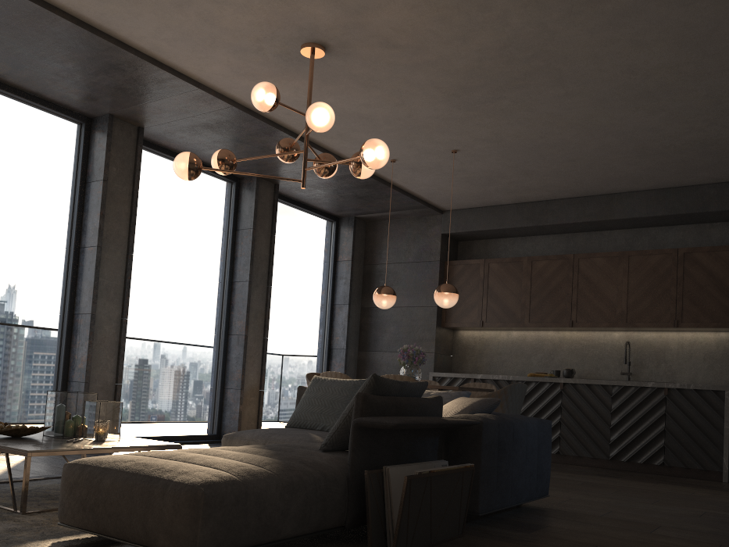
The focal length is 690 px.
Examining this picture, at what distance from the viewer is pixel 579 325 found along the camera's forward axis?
793 centimetres

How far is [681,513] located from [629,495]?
0.74 meters

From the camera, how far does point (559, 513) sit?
419 centimetres

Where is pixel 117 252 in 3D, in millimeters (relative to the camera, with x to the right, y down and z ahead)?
(-2251, -183, 6357)

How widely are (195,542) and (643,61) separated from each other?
169 inches

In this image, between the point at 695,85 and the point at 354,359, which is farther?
the point at 354,359

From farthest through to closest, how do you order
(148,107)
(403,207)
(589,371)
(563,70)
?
(403,207), (589,371), (148,107), (563,70)

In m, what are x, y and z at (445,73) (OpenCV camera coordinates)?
(0.60, -1.46, 5.26)

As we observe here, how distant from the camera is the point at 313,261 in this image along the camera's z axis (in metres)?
9.15

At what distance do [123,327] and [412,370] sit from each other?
2726mm

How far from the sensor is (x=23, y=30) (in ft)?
16.2

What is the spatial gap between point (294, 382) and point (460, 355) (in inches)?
87.2

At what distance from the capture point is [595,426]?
7389 mm

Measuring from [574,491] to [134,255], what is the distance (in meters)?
4.60

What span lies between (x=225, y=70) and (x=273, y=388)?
416 cm

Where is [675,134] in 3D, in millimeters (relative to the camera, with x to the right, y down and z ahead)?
(2691, -1192, 6097)

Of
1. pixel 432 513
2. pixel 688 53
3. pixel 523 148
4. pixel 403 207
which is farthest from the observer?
pixel 403 207

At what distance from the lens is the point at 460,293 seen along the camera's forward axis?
886 centimetres

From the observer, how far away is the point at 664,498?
5.16 m

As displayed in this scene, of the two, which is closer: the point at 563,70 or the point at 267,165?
the point at 563,70

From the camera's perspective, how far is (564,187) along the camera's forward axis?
305 inches

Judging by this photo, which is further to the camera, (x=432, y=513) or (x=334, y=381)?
(x=334, y=381)

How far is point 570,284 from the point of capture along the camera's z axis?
8069 millimetres
